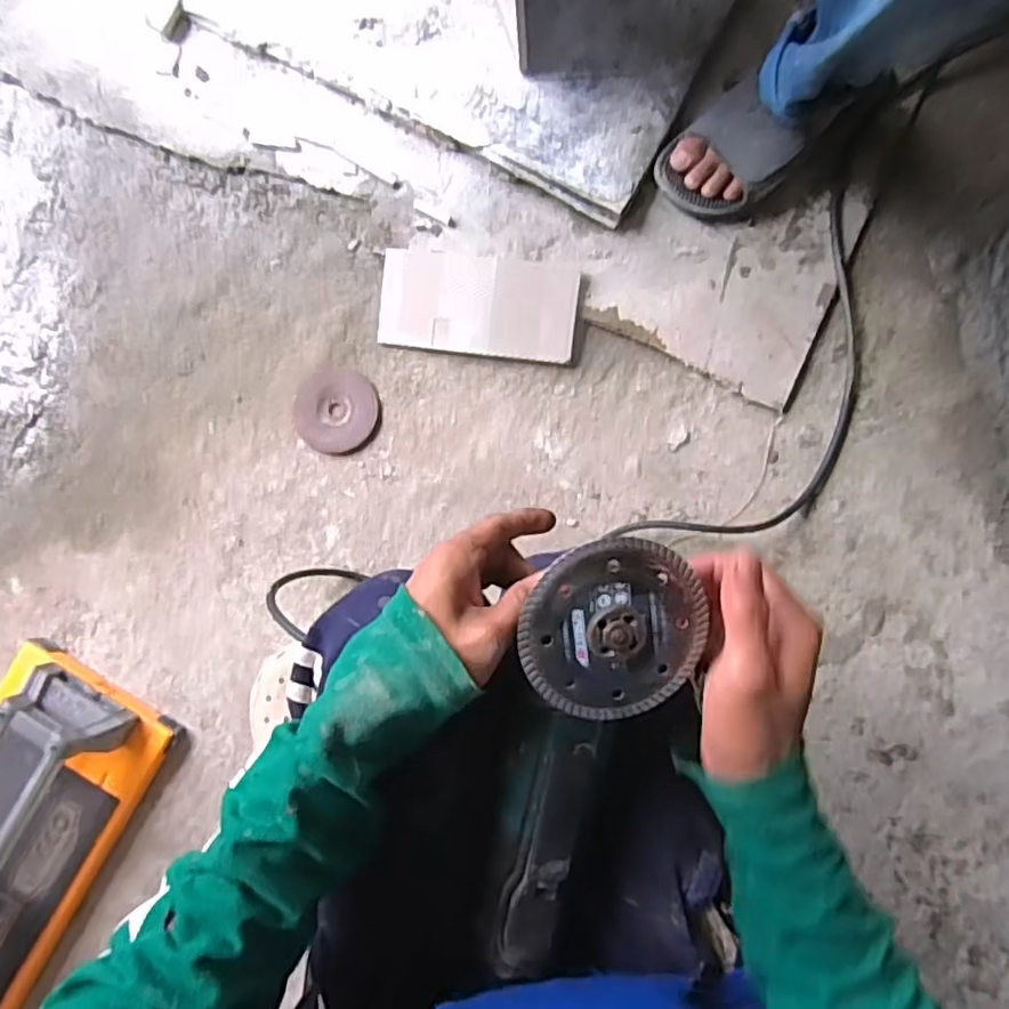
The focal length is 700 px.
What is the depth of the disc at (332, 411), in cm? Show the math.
Edges: (337, 367), (337, 456)
True size ≈ 10.3 cm
Size in pixels = 456 - 367 = 89 px
Distance = focal length · true size / size in pixels = 700 · 10.3 / 89 = 81.0 cm
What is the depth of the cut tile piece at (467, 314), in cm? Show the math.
Edges: (380, 295), (577, 315)
True size ≈ 22.3 cm
Size in pixels = √((577 - 380)² + (315 - 295)²) = 198 px
Distance = focal length · true size / size in pixels = 700 · 22.3 / 198 = 78.8 cm
